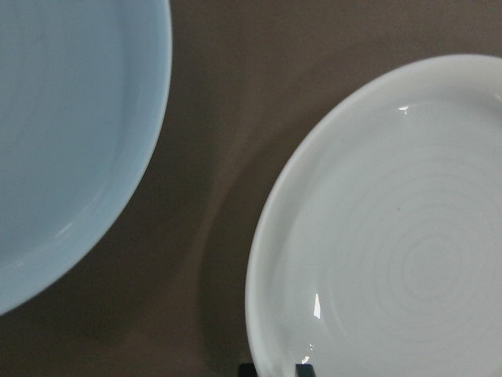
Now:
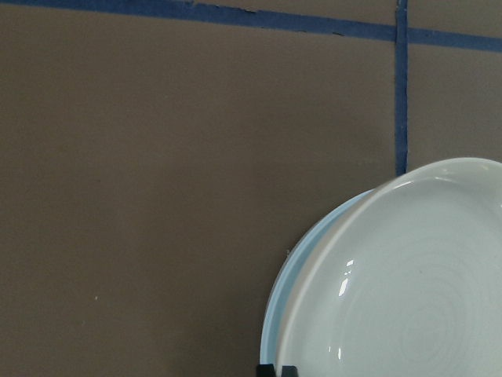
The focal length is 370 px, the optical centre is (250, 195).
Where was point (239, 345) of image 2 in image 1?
out of view
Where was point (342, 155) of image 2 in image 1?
out of view
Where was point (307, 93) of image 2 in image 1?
out of view
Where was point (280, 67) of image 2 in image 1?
out of view
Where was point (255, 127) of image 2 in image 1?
out of view
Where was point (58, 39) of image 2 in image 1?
out of view
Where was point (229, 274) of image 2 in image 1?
out of view
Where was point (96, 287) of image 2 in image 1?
out of view
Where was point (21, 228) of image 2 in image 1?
out of view
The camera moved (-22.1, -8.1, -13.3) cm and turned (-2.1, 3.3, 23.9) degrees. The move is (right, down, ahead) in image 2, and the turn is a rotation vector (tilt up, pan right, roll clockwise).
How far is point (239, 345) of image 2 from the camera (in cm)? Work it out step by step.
Same point in image 1: out of view, so can't triangulate
Depth by eye ~ 21.3 cm
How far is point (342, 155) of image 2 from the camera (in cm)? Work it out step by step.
Same point in image 1: out of view, so can't triangulate
Depth by eye ~ 22.8 cm
